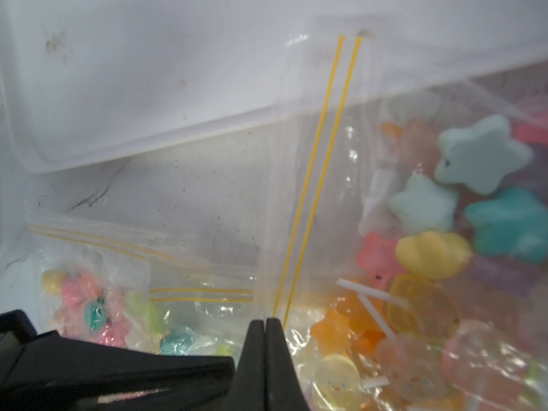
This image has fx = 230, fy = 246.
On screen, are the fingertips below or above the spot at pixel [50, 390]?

above

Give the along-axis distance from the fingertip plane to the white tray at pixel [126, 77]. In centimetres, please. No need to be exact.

11

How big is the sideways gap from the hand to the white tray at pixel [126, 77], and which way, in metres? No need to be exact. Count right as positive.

-0.09

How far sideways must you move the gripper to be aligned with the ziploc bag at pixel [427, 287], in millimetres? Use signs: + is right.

60

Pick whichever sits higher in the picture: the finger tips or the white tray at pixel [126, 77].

the white tray at pixel [126, 77]

